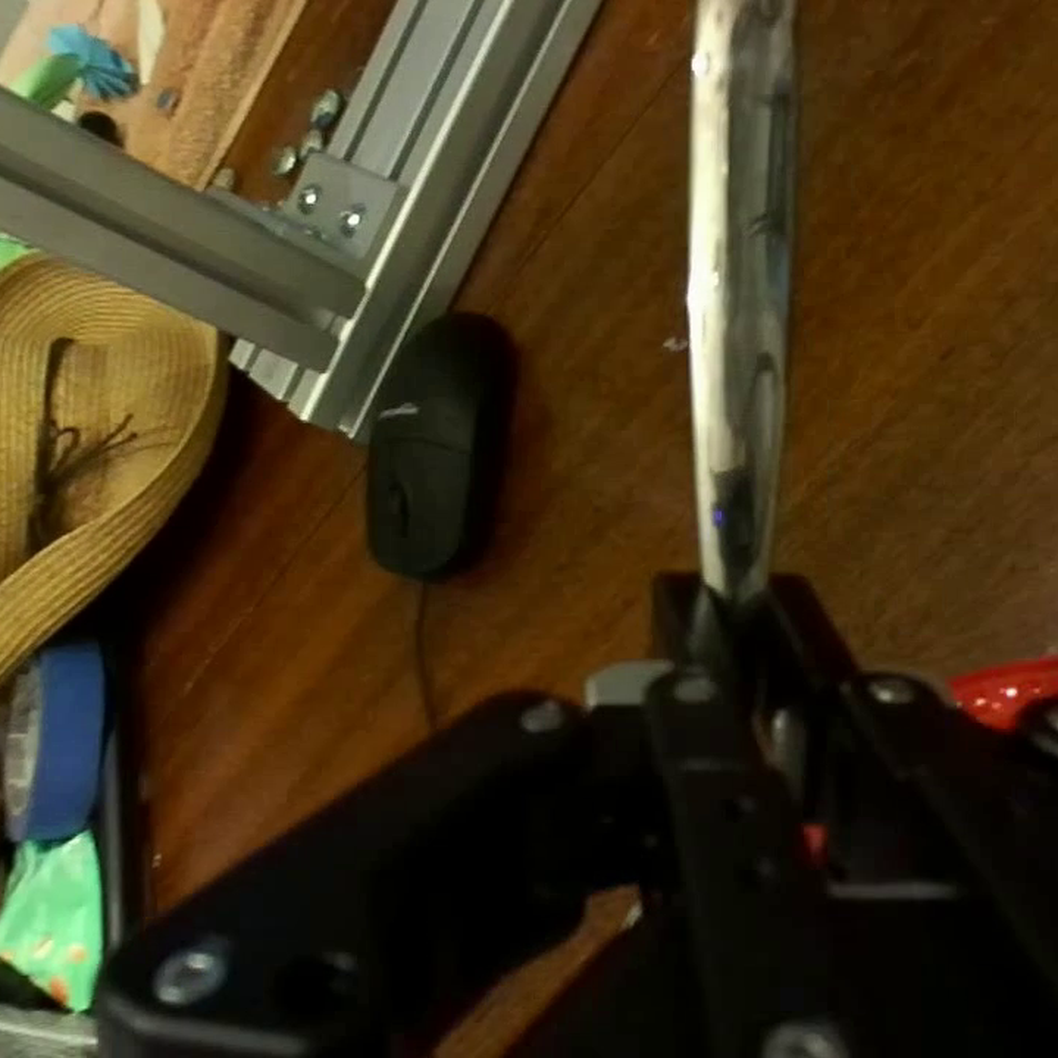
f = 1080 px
Question: How wide does the hand have to open to take the black mouse (millimetres)?
Answer: 53 mm

Question: Length of the black mouse (longest side) (millimetres)?
Answer: 103 mm

Question: Which has the lower depth value, the black mouse or the straw hat?
Answer: The black mouse

